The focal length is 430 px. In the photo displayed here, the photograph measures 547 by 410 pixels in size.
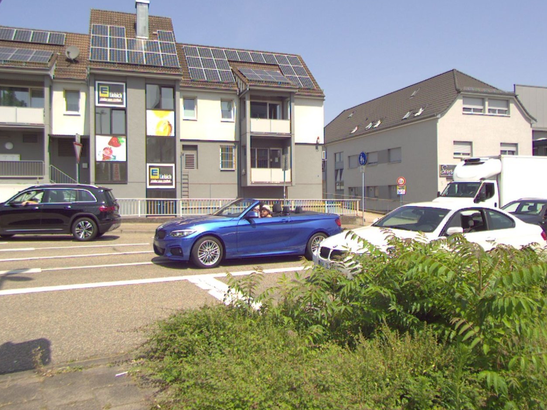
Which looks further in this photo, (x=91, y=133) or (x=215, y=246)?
(x=91, y=133)

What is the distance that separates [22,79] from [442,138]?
29886mm

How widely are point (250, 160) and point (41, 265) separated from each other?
2638cm

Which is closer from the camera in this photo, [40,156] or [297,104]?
[40,156]

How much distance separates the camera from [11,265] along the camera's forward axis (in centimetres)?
761

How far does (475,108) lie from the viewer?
40.6 m

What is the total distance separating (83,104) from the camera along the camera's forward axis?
24.9 metres

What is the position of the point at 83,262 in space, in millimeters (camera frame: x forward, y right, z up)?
(8180, -3696, -1070)

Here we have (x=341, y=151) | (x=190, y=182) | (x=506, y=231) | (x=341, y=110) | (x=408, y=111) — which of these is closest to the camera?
(x=506, y=231)

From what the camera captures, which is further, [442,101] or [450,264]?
[442,101]

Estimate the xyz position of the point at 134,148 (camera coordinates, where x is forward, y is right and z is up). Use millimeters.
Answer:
(23848, -7886, 3093)

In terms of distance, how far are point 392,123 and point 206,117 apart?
1871 cm

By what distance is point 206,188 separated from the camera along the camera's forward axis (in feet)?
91.4

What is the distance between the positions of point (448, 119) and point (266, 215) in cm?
3016

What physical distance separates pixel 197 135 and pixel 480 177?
16621 mm

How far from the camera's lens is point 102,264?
26.4 feet

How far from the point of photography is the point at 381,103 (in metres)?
45.7

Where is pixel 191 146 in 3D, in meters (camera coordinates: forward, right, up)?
(27.63, -5.40, 3.69)

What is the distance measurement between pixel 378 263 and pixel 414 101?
37955 millimetres

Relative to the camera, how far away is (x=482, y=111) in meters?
36.1

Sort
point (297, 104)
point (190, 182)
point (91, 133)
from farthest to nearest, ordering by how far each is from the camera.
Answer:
1. point (297, 104)
2. point (190, 182)
3. point (91, 133)

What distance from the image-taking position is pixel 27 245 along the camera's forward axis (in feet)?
34.3

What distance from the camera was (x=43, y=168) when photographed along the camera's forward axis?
23.0 m
